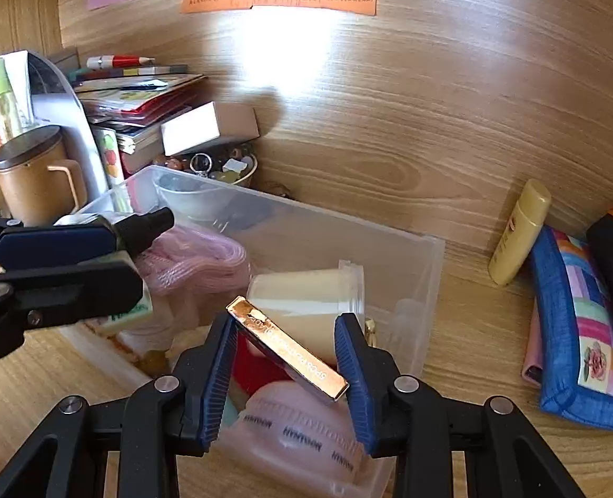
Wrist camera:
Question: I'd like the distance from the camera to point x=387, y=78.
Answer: 25.8 centimeters

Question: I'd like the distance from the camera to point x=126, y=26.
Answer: 29.4 centimeters

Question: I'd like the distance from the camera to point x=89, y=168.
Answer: 28.1 centimeters

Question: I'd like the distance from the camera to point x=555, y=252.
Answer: 22.0 centimeters

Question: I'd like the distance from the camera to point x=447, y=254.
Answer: 31.4 centimeters

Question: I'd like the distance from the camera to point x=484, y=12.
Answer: 18.7 centimeters

